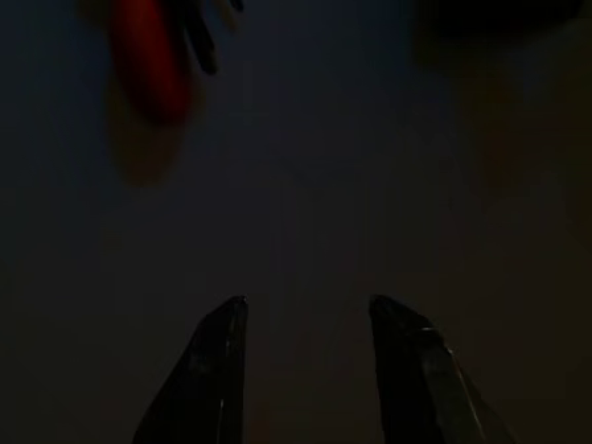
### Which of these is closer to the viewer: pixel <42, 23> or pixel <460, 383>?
Pixel <460, 383>.

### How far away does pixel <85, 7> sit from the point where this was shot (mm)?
162 millimeters.

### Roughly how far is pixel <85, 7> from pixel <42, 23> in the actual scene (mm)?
14 millimeters.

